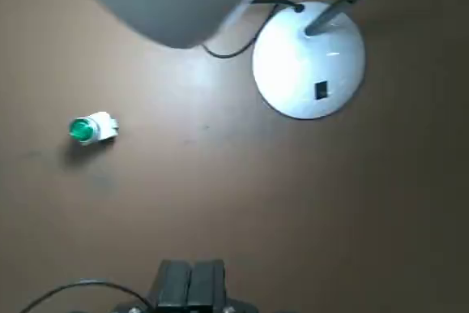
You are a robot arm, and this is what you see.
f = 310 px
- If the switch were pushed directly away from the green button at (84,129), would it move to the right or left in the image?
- right
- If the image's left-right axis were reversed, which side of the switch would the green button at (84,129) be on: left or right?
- right
